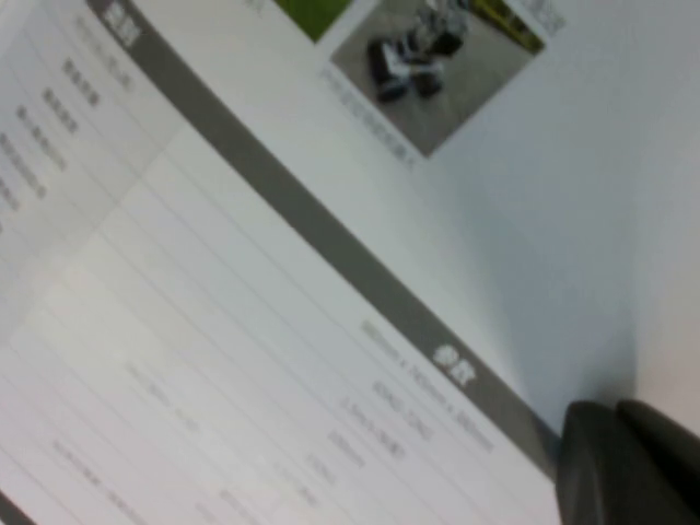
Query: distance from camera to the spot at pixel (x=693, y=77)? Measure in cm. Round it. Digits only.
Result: 11
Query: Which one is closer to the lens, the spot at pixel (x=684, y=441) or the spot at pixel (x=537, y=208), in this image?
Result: spot at pixel (x=684, y=441)
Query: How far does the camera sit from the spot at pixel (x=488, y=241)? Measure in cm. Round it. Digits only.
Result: 13
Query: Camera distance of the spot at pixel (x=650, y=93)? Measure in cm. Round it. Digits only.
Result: 11
